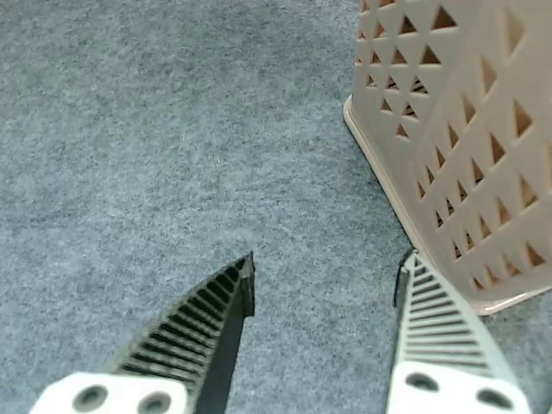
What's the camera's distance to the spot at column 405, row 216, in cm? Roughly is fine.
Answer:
20 cm
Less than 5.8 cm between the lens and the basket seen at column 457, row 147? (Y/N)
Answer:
N
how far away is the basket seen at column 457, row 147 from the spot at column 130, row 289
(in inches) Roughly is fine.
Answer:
7 in
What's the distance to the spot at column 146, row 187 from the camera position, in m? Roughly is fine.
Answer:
0.23 m
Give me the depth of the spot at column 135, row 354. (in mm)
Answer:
86 mm
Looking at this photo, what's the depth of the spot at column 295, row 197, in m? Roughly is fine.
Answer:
0.22 m
